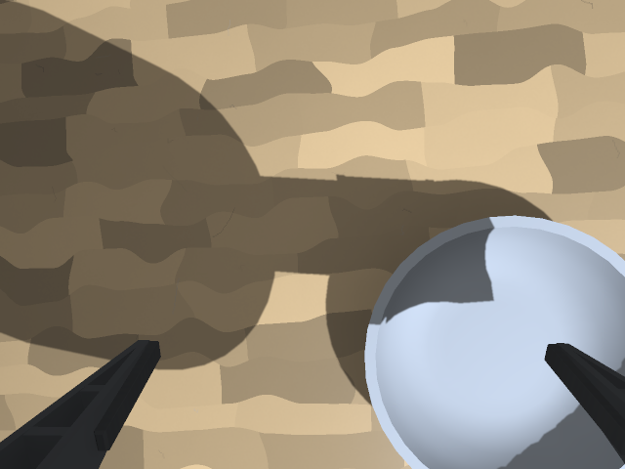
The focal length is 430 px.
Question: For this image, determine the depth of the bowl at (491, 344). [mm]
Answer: It's about 131 millimeters away.

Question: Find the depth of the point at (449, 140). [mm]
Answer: That's 139 millimeters.

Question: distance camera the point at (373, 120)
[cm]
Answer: 14.2 centimeters from the camera.

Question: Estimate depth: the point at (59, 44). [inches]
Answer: It's 6.2 inches away.

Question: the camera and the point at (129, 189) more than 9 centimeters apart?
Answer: yes

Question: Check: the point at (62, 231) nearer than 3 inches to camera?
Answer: no

